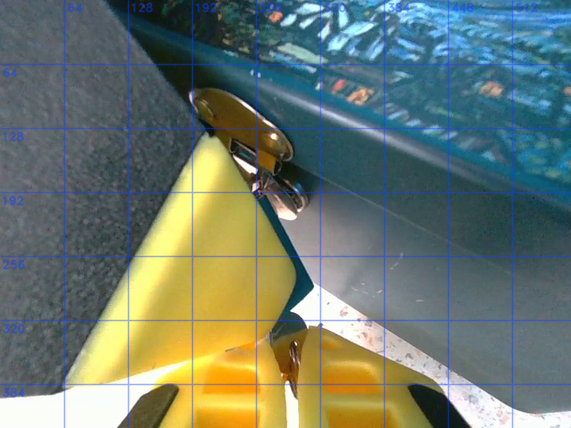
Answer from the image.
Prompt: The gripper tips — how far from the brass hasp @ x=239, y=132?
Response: 58 millimetres.

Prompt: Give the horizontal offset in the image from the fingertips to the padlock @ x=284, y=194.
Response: Left 2 millimetres.

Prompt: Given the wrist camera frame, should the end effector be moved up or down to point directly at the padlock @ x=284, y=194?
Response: Up.

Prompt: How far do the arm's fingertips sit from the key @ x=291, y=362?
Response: 19 millimetres.

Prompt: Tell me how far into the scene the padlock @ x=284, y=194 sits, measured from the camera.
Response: 76 millimetres.

